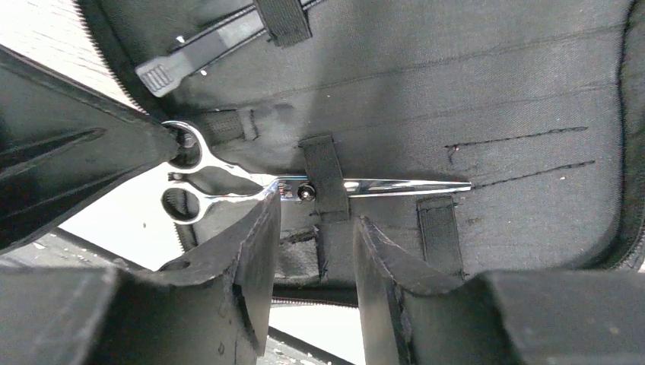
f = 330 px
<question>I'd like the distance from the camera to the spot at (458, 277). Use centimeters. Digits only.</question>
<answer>17.3</answer>
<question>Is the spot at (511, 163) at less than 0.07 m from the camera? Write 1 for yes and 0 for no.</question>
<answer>0</answer>
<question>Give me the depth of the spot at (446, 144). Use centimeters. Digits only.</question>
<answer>15.1</answer>
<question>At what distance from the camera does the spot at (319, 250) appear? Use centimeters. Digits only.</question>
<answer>18.8</answer>
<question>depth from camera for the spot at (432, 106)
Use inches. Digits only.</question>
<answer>5.8</answer>
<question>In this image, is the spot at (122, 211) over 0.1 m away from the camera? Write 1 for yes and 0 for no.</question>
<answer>1</answer>
